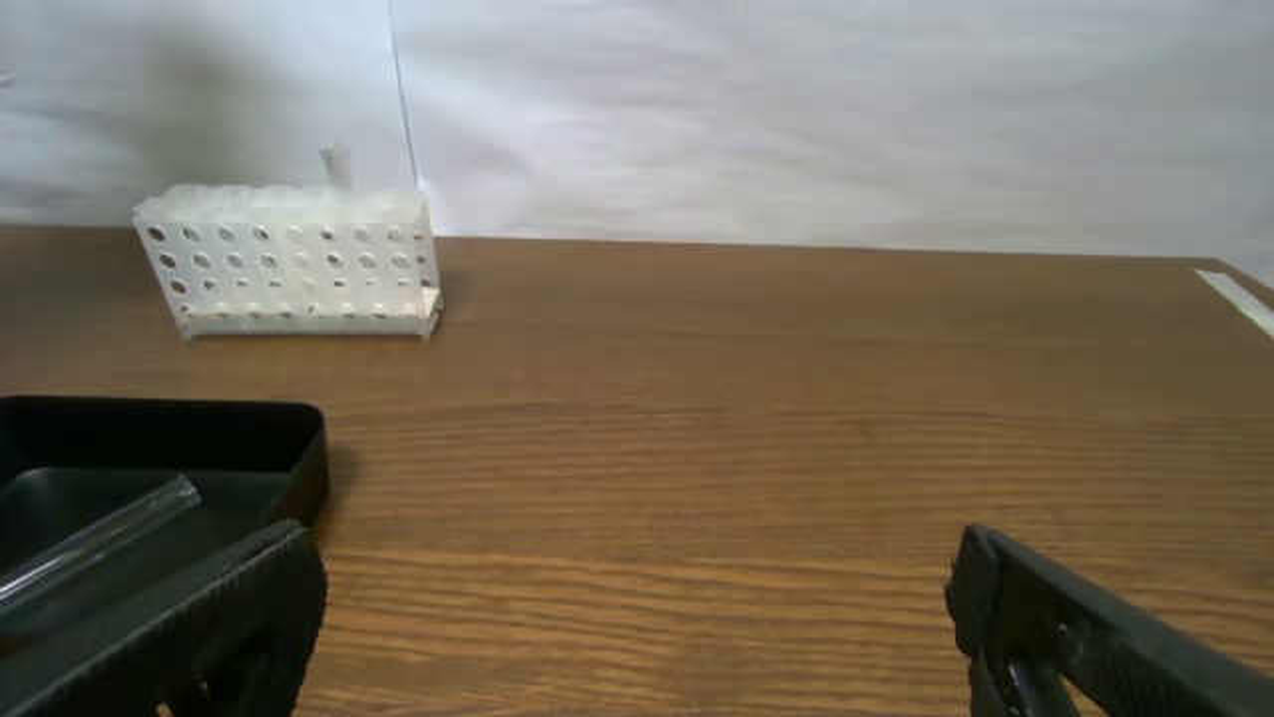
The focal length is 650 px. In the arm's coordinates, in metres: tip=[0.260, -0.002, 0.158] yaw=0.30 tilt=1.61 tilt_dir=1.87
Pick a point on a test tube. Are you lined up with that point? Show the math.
Test tube: pixel (82, 550)
Where the gripper would land if lowered vertically: below the picture
Offset right in the picture ≈ -0.256 m
Offset up in the picture ≈ 0.117 m
Picture right, in the arm's axes = (cos(yaw), sin(yaw)) = (cos(0.30), sin(0.30)) = (0.955, 0.296)
Picture up, in the arm's axes = (-sin(yaw), cos(yaw)) = (-0.296, 0.955)
Move = offset right * picture right + offset up * picture up = -0.256 * (0.955, 0.296) + 0.117 * (-0.296, 0.955) = (-0.279, 0.036) m
New position = tip + move = (0.260, -0.002) + (-0.279, 0.036) = (-0.019, 0.034) m
Distance to move = sqrt((-0.279)^2 + 0.036^2) = 0.281 m
Lined up (within 0.02 m)? 0.281 >= 0.02, so no
